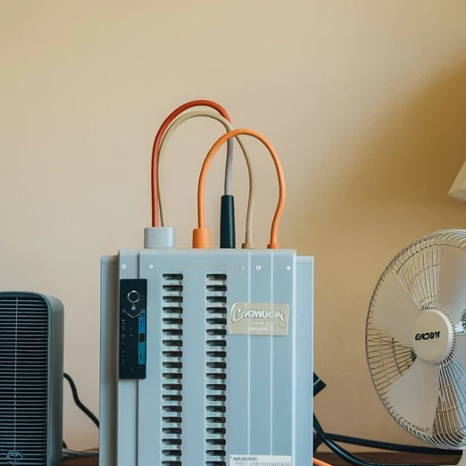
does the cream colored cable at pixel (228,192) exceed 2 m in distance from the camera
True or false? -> false
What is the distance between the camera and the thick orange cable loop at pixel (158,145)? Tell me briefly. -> It's 1.34 m away.
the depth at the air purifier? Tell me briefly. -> About 1.36 m from the camera.
